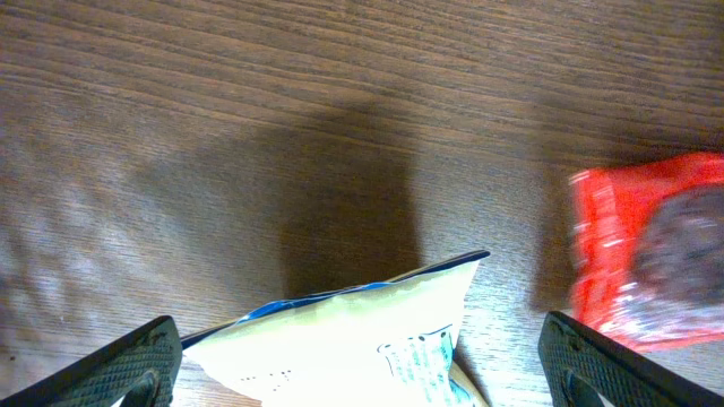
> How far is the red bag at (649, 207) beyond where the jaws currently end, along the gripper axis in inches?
3.4
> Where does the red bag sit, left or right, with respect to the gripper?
right
